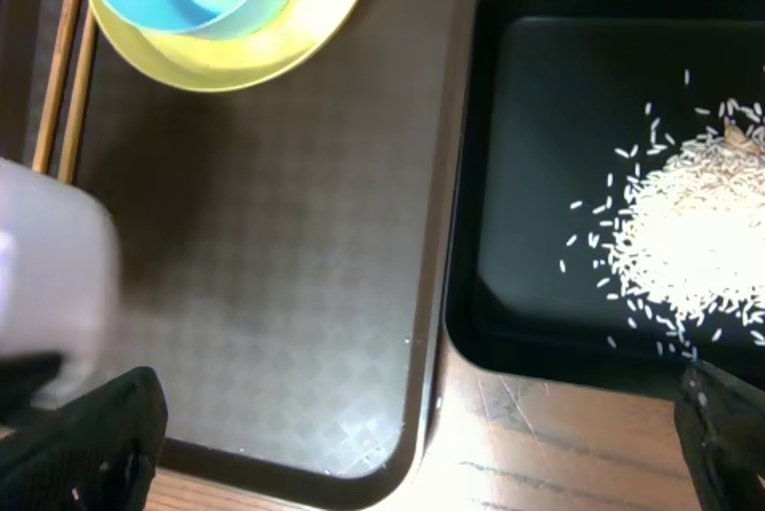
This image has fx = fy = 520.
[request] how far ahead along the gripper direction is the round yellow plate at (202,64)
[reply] 240 mm more.
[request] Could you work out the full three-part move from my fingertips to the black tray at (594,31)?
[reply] Move the gripper 93 mm to the right, 49 mm up and 209 mm forward.
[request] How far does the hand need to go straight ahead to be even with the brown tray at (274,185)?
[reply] 209 mm more.
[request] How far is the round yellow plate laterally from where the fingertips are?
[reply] That's 123 mm to the left.
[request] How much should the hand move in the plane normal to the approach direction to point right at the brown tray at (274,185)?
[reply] Aligning the claw with the brown tray at (274,185) in the gripper frame takes 79 mm to the left and 35 mm down.
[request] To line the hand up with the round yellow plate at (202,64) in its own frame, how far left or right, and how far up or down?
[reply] To center the round yellow plate at (202,64) on the tool axis, the gripper moves 123 mm to the left and 28 mm up.
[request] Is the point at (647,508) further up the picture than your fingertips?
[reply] No.
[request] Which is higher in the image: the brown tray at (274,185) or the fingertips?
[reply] In the image, the brown tray at (274,185) appears higher than the fingertips.
